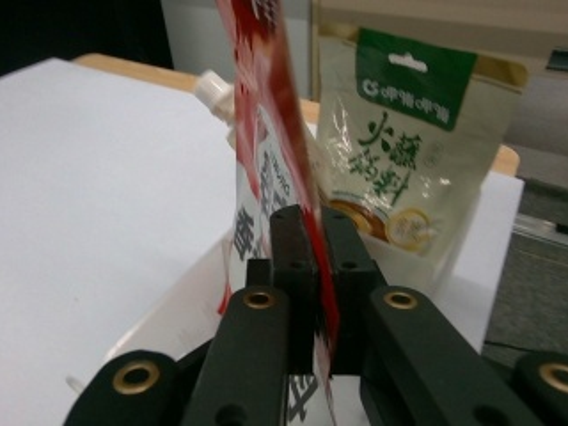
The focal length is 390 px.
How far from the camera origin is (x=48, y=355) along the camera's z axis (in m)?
0.265

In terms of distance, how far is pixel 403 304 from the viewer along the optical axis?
0.237 ft

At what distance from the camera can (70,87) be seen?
610 mm

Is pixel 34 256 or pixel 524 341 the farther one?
pixel 524 341

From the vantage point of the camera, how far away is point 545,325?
0.962 m

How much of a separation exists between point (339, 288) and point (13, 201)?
0.440 meters

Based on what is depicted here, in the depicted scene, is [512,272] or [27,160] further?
[512,272]

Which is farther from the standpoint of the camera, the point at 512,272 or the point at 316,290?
the point at 512,272

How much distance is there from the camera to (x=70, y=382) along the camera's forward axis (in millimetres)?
248

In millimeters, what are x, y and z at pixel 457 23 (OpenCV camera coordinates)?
(556, -609, 1249)

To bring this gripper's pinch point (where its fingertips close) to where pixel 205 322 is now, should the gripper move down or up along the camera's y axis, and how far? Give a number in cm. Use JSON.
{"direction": "down", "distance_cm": 7.4}

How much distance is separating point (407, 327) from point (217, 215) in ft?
1.037

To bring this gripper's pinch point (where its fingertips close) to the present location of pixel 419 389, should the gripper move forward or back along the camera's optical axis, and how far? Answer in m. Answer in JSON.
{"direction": "back", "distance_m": 0.060}

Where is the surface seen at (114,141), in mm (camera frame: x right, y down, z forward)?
(-215, -91, 481)

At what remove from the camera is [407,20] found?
131.6cm

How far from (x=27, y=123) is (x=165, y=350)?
0.443 metres

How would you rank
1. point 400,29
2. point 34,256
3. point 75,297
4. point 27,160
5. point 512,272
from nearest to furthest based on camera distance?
1. point 75,297
2. point 34,256
3. point 27,160
4. point 512,272
5. point 400,29

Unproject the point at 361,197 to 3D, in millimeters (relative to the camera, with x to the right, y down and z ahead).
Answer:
(54, -11, 276)

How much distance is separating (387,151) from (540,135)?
1599mm

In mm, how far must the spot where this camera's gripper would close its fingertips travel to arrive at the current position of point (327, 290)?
35

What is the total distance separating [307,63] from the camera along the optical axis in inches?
62.33

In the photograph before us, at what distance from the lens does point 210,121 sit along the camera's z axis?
50.5 cm

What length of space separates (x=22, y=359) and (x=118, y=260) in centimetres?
9.9

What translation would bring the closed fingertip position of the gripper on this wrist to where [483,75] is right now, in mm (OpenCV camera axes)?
(100, -79, 92)

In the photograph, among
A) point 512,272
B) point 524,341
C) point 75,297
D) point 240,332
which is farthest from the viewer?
point 512,272

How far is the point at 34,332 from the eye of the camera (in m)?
0.280

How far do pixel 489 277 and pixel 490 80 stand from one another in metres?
0.162
